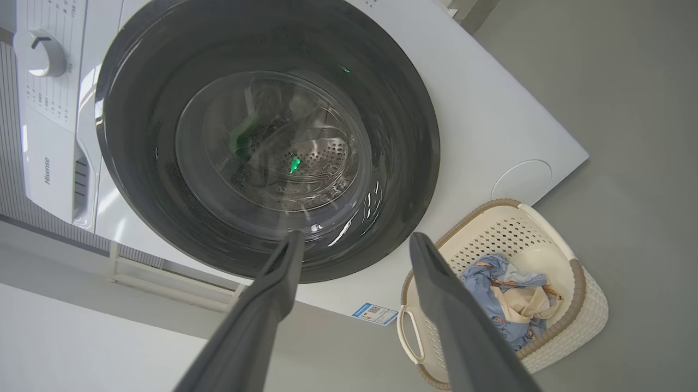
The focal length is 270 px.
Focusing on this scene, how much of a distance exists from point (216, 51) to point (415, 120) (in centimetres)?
24.3

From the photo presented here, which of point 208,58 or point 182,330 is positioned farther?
point 182,330

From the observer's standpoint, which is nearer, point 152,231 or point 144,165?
point 144,165

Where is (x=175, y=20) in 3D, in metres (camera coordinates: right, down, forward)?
(-0.168, -0.174, 0.257)

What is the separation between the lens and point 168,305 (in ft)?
5.45

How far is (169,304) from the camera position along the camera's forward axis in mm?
1664

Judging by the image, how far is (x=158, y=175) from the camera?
0.39 m

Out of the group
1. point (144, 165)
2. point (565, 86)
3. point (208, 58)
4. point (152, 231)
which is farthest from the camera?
point (565, 86)

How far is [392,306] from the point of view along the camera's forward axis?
0.63 m

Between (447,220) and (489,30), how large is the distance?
78.3 cm

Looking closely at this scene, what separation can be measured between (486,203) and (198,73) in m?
0.45

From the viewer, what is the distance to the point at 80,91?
323mm

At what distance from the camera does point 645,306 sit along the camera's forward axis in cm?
31.7

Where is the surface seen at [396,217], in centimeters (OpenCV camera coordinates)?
(7.9, 3.3, 43.1)

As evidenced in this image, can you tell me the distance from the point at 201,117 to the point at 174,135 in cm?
4.5

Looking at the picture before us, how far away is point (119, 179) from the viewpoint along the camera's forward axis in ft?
1.21

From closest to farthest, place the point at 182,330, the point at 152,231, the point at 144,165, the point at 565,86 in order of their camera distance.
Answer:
the point at 144,165 → the point at 152,231 → the point at 565,86 → the point at 182,330

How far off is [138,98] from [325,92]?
225 millimetres

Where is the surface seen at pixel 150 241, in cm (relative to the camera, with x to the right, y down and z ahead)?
(-34.4, 7.8, 46.6)

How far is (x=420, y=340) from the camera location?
0.45m

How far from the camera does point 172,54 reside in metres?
0.28

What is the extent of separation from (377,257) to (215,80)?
1.211ft

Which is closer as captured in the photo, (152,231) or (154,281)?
(152,231)
